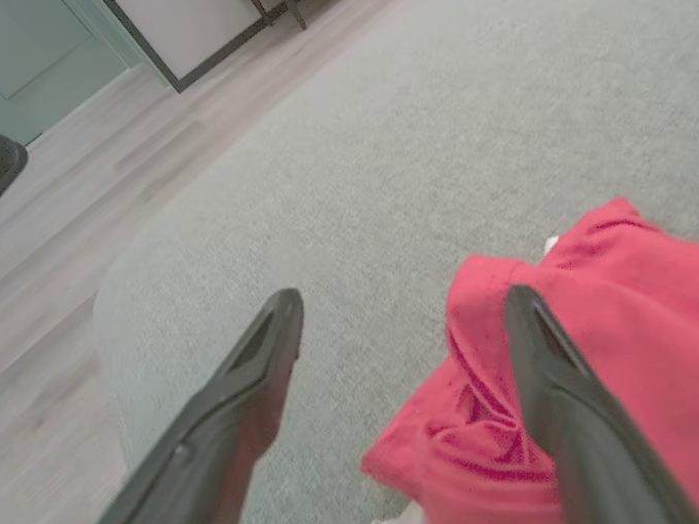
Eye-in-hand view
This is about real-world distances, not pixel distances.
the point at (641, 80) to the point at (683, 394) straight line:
180 millimetres
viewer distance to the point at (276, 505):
203 millimetres
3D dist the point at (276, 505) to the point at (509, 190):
169 millimetres
